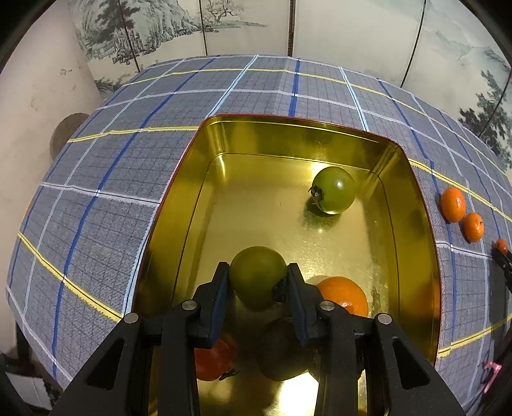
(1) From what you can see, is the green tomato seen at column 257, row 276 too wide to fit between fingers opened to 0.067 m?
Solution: no
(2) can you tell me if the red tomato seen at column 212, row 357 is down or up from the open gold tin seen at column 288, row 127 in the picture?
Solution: down
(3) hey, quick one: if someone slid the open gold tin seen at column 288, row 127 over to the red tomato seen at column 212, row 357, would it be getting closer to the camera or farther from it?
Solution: closer
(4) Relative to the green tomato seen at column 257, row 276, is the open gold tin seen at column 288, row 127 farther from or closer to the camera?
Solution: farther
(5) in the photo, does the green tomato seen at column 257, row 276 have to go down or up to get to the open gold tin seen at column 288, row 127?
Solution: up
